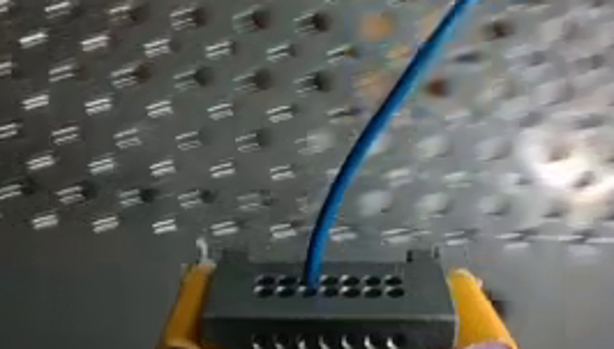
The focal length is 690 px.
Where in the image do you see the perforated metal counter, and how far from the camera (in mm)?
[1,68], 230 mm

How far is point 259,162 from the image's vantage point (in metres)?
0.233

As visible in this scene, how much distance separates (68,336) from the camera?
9.38 inches

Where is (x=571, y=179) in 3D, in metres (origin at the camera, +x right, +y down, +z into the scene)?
(0.089, 0.002, 0.234)

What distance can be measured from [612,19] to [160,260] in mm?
171

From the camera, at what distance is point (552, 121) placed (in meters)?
0.232

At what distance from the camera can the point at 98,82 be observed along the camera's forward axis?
0.756ft

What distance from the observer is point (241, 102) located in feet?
0.759

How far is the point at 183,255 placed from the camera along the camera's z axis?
0.773ft

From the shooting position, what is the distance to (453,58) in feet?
0.756

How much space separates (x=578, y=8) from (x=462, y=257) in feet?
0.298

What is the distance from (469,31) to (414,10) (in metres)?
0.020

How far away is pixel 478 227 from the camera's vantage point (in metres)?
0.235

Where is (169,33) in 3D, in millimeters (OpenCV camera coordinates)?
(-45, -46, 229)

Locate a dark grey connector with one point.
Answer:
[331,308]
